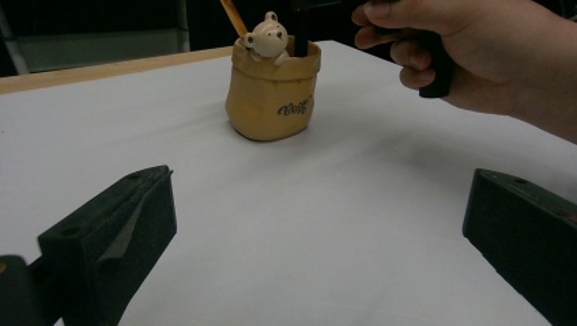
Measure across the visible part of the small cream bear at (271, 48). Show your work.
Physical size ≈ 3.2 cm
Edge pixels: (257, 25), (281, 63)
Size in pixels = √((281 - 257)² + (63 - 25)²) = 45 px
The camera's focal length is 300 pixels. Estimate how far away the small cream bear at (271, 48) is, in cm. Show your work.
Depth = focal length · physical size / size in pixels = 300 · 3.2 / 45 = 21.3 cm
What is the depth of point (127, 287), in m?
0.065
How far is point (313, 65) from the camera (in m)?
0.254
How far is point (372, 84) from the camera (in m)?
0.432
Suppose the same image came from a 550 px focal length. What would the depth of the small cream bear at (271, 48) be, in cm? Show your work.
Depth = focal length · physical size / size in pixels = 550 · 3.2 / 45 = 39.1 cm
